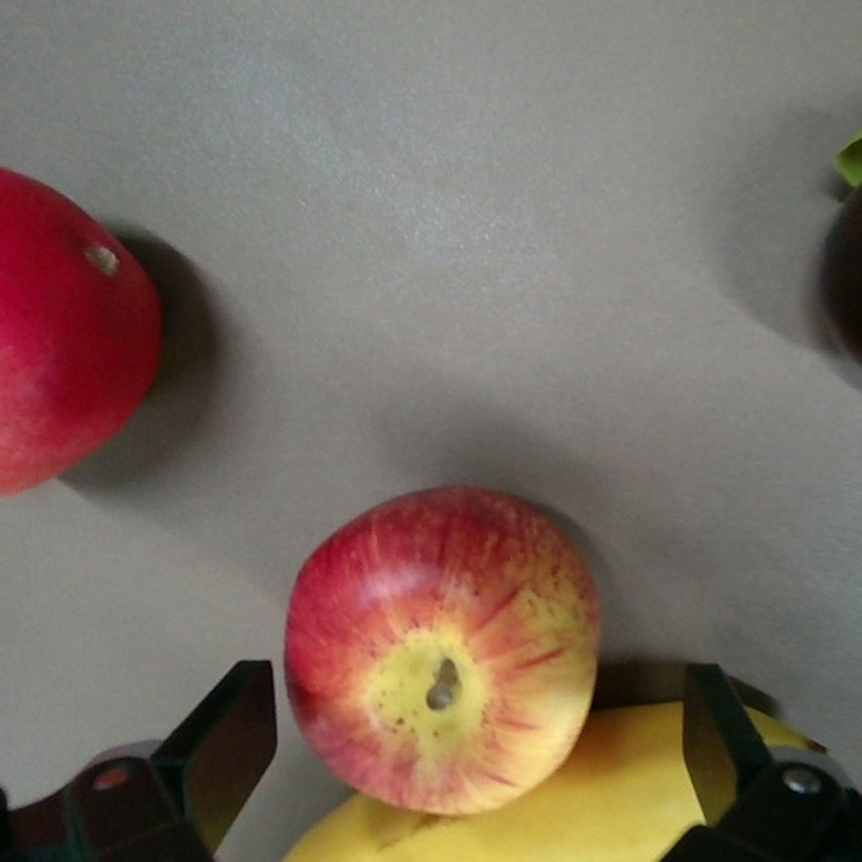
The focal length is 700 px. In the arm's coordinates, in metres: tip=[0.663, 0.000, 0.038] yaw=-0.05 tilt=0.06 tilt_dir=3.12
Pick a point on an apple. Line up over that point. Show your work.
Apple: at (440, 649)
Spot straight below the gripper: (479, 701)
Gap right in the picture ≈ -0.005 m
Gap up in the picture ≈ 0.021 m
Picture right, in the arm's axes = (cos(yaw), sin(yaw)) = (cos(-0.05), sin(-0.05)) = (0.999, -0.050)
Picture up, in the arm's axes = (-sin(yaw), cos(yaw)) = (0.050, 0.999)
Move = gap right × picture right + gap up × picture up = -0.005 × (0.999, -0.050) + 0.021 × (0.050, 0.999) = (-0.004, 0.021) m
New position = tip + move = (0.663, 0.000) + (-0.004, 0.021) = (0.659, 0.021) m
Distance to move = √((-0.004)² + 0.021²) = 0.021 m
Lined up before moving (within 0.02 m)? 0.021 ≥ 0.02, so no
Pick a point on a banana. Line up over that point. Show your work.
Banana: at (589, 809)
Spot straight below the gripper: (479, 701)
Gap right in the picture ≈ 0.026 m
Gap up in the picture ≈ -0.031 m
Picture right, in the arm's axes = (cos(yaw), sin(yaw)) = (cos(-0.05), sin(-0.05)) = (0.999, -0.050)
Picture up, in the arm's axes = (-sin(yaw), cos(yaw)) = (0.050, 0.999)
Move = gap right × picture right + gap up × picture up = 0.026 × (0.999, -0.050) + (-0.031) × (0.050, 0.999) = (0.024, -0.032) m
New position = tip + move = (0.663, 0.000) + (0.024, -0.032) = (0.687, -0.032) m
Distance to move = √(0.024² + (-0.032)²) = 0.040 m
Lined up before moving (within 0.02 m)? 0.040 ≥ 0.02, so no
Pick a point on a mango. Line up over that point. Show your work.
Mango: at (33, 324)
Spot straight below the gripper: (479, 701)
Gap right in the picture ≈ -0.092 m
Gap up in the picture ≈ 0.090 m
Picture right, in the arm's axes = (cos(yaw), sin(yaw)) = (cos(-0.05), sin(-0.05)) = (0.999, -0.050)
Picture up, in the arm's axes = (-sin(yaw), cos(yaw)) = (0.050, 0.999)
Move = gap right × picture right + gap up × picture up = -0.092 × (0.999, -0.050) + 0.090 × (0.050, 0.999) = (-0.087, 0.095) m
New position = tip + move = (0.663, 0.000) + (-0.087, 0.095) = (0.576, 0.095) m
Distance to move = √((-0.087)² + 0.095²) = 0.129 m
Lined up before moving (within 0.02 m)? 0.129 ≥ 0.02, so no
